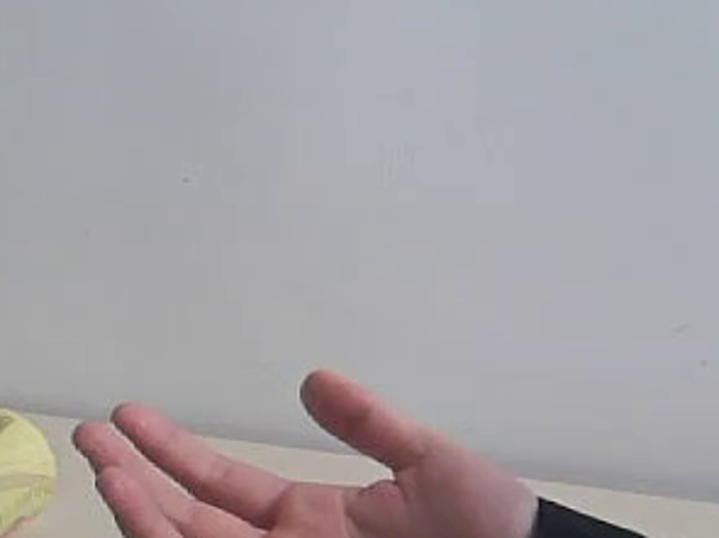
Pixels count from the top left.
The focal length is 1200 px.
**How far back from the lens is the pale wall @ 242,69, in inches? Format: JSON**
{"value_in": 26.8}

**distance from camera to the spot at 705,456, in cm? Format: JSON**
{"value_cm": 73.3}

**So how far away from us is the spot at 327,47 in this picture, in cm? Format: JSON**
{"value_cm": 67.0}

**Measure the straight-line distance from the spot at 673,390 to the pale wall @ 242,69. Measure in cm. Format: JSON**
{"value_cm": 31.1}

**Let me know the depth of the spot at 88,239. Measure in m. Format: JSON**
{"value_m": 0.728}

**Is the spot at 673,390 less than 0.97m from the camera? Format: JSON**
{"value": true}

